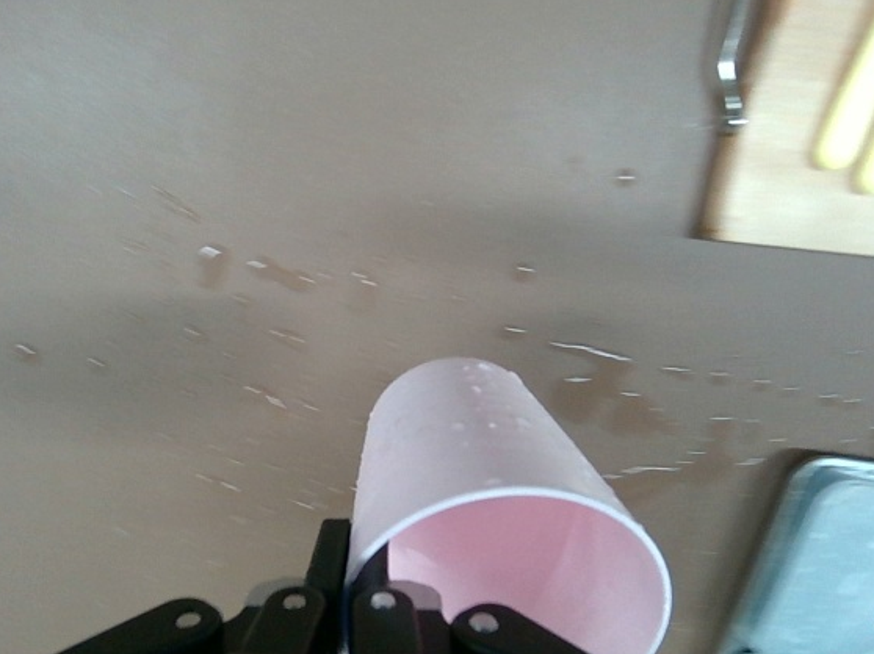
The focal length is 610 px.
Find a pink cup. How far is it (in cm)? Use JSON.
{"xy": [495, 468], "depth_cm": 12.9}
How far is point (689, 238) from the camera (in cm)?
36.2
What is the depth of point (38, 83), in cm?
29.5
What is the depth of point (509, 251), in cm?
35.1
